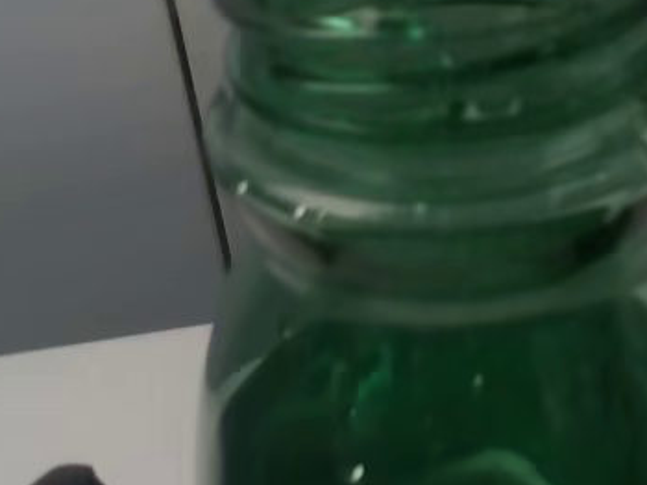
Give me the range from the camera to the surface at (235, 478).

about 0.346 metres

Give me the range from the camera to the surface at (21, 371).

about 0.405 metres

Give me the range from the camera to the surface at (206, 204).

about 0.546 metres

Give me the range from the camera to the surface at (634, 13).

about 0.506 metres

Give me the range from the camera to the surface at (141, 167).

about 0.534 metres

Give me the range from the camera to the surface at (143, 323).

about 0.585 metres

